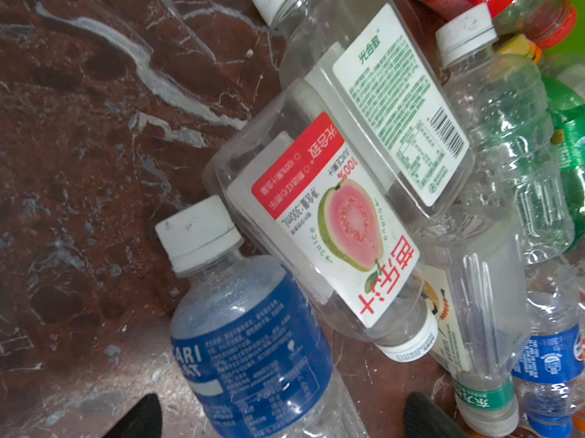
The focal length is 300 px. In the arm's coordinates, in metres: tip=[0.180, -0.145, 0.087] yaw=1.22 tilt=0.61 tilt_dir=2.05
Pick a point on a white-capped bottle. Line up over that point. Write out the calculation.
White-capped bottle: at (253, 357)
Spot straight below the gripper: (255, 382)
Gap right in the image: about -0.001 m
Gap up in the image: about 0.009 m
Image right, in the arm's axes = (cos(yaw), sin(yaw)) = (cos(1.22), sin(1.22)) = (0.344, 0.939)
Image up, in the arm's axes = (-sin(yaw), cos(yaw)) = (-0.939, 0.344)
Move = gap right * image right + gap up * image up = -0.001 * (0.344, 0.939) + 0.009 * (-0.939, 0.344) = (-0.009, 0.002) m
Goal = tip + move = (0.180, -0.145) + (-0.009, 0.002) = (0.171, -0.143) m
Length of the move = sqrt((-0.009)^2 + 0.002^2) = 0.009 m
Lined up before the move (within 0.02 m)? 0.009 < 0.02, so yes
